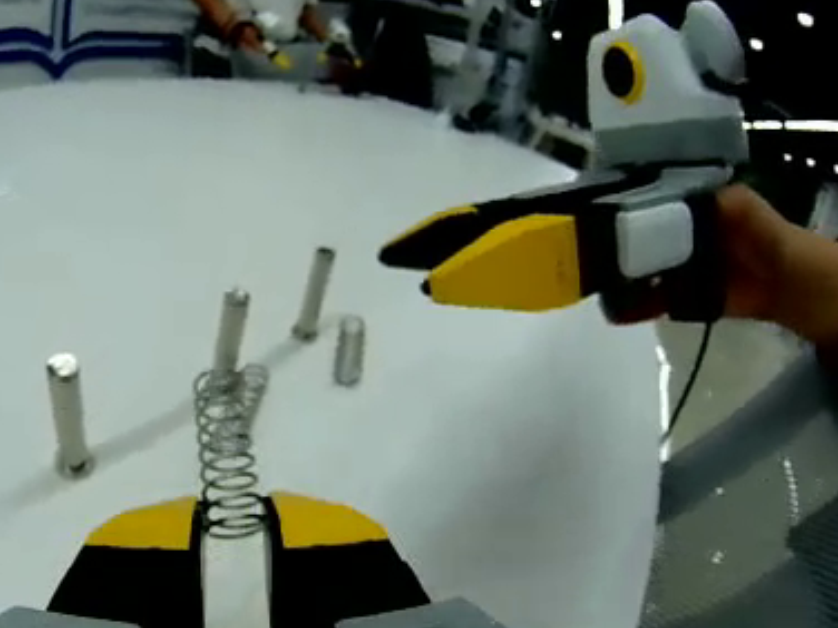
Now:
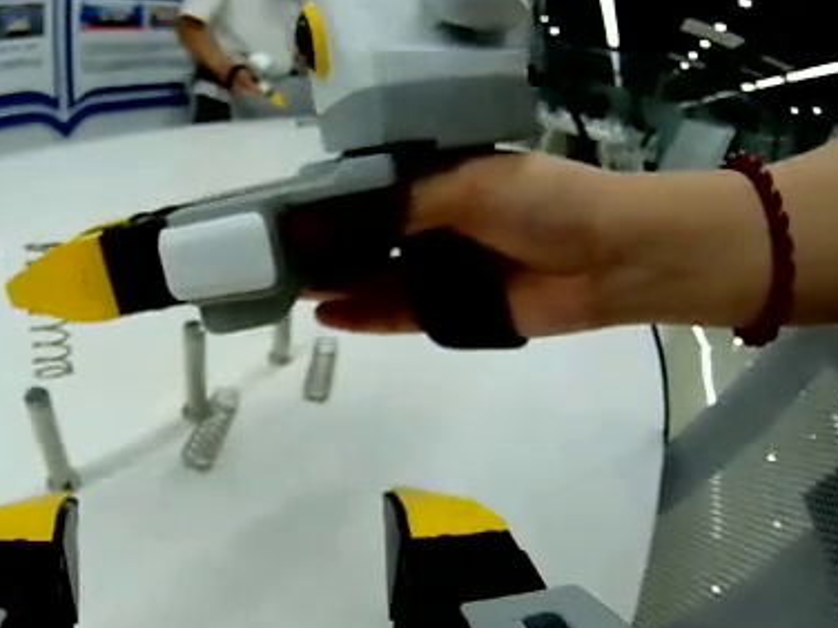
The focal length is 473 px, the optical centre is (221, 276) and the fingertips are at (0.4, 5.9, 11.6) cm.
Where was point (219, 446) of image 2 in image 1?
[250, 427]
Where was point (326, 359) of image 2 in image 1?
[354, 340]
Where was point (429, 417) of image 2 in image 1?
[456, 412]
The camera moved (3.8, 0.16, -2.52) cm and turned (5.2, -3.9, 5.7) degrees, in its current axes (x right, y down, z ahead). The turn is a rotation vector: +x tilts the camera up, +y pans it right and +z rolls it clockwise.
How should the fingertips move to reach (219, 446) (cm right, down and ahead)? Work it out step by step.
Same point in image 1: (250, 427)
Lens distortion: small
Corrected for the turn = (250, 427) rotated by (-5.2, 3.9, -5.7) degrees = (302, 472)
Shift in x = 302 − 219 = 83 px
Pixels from centre = 302 − 221 = 81 px
Depth = (focal length × move right − pixels from centre × move ahead) ÷ shift = (473 × 3.8 − 81 × (-2.52)) ÷ 83 = (1797.4 − (-204.12)) ÷ 83 = 2001.52 ÷ 83 = 24.1 cm
Right of the camera ≈ -0.1 cm
Down from the camera ≈ 9.1 cm
Offset = (right, down, depth) − fingertips = (-0.1, 9.1, 24.1) − (0.4, 5.9, 11.6) = (-0.5, 3.2, 12.5) cm
If I closed now, would that point be between the fingertips? no
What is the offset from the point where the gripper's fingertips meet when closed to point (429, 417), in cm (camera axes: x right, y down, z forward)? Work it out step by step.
Same point in image 1: (456, 412)
Lens distortion: too large to triangulate
Depth ≈ 25.1 cm
Right of the camera ≈ 12.3 cm
Down from the camera ≈ 8.3 cm
Offset = (right, down, depth) − fingertips = (12.3, 8.3, 25.1) − (0.4, 5.9, 11.6) = (11.9, 2.4, 13.5) cm
If I closed now, would that point be between the fingertips? no
